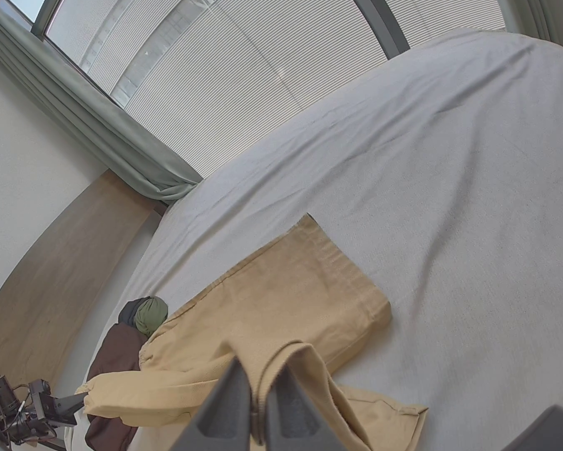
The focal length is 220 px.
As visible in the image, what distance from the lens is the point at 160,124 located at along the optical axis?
1.102m

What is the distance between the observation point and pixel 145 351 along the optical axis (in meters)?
0.361

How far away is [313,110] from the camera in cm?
87.4

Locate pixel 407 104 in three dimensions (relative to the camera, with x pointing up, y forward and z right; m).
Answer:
(0.294, 0.458, 0.311)

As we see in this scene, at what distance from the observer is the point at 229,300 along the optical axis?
37.3 cm

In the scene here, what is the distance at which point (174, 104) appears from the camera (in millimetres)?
1044

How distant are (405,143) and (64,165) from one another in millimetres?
1579

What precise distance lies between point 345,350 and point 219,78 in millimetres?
1251

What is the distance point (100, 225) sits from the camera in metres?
0.914

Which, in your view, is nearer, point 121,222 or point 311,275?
point 311,275

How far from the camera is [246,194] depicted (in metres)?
0.621

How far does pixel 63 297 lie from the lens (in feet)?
2.015

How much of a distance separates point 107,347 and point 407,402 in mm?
672

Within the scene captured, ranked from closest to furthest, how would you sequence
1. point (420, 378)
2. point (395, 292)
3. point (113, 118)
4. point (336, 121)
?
point (420, 378) → point (395, 292) → point (336, 121) → point (113, 118)

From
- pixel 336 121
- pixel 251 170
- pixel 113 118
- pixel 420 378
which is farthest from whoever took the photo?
pixel 113 118

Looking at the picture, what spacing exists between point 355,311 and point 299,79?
1150 mm

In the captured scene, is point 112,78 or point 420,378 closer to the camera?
point 420,378

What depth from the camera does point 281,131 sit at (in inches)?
36.34

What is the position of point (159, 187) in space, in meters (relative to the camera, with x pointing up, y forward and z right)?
(0.247, 1.202, -0.747)

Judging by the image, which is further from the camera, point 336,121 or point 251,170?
point 251,170

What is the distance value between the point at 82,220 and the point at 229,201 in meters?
0.848

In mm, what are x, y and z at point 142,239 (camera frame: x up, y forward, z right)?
(-78, 1160, -849)

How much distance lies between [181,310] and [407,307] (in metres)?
0.430
